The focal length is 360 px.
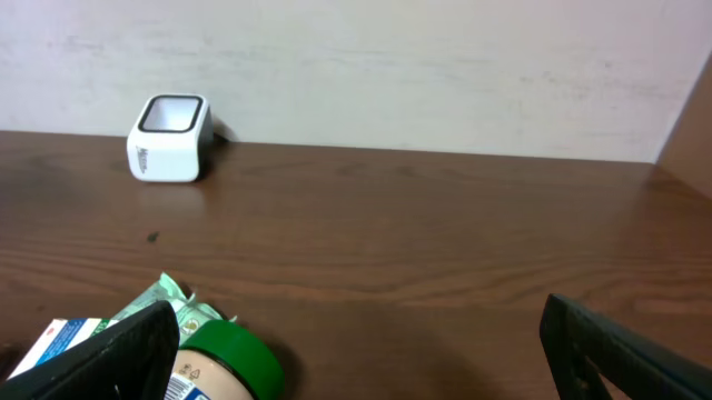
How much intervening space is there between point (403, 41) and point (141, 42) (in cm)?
39.4

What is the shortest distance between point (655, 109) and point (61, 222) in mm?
862

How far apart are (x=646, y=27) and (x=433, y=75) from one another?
31.5cm

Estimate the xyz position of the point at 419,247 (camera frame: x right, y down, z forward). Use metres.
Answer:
(0.074, 0.054, 0.397)

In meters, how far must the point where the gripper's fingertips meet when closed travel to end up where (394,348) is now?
0.210

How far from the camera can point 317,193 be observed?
48.3 centimetres

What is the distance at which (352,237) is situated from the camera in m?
0.406

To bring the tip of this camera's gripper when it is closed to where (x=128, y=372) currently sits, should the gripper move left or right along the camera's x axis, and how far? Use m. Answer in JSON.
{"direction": "left", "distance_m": 0.047}

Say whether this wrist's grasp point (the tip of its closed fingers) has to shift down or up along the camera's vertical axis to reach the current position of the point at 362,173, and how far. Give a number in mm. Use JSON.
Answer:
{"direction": "up", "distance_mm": 71}

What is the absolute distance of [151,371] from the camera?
0.275 ft

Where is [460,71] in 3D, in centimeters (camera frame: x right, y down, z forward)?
(16.7, -19.8, 56.0)

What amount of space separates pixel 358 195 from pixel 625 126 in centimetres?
48.2

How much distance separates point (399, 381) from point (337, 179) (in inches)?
12.23

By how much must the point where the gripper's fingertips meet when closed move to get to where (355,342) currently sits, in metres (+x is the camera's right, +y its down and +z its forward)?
(0.002, 0.080, 0.191)

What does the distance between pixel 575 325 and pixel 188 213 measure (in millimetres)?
424

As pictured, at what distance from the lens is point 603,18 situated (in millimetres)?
521

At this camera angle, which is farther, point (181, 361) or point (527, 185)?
point (527, 185)

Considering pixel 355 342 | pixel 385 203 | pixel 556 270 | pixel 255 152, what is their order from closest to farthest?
pixel 355 342
pixel 556 270
pixel 385 203
pixel 255 152

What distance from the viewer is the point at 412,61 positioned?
0.553 metres

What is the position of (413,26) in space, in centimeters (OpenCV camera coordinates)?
(8.9, -25.3, 52.7)

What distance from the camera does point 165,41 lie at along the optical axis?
53.9 centimetres

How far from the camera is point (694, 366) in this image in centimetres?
6.0

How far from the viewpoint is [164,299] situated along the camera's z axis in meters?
0.276

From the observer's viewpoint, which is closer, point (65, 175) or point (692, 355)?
point (692, 355)

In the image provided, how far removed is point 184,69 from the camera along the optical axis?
560 millimetres

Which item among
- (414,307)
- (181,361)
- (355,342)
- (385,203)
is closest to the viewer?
(181,361)
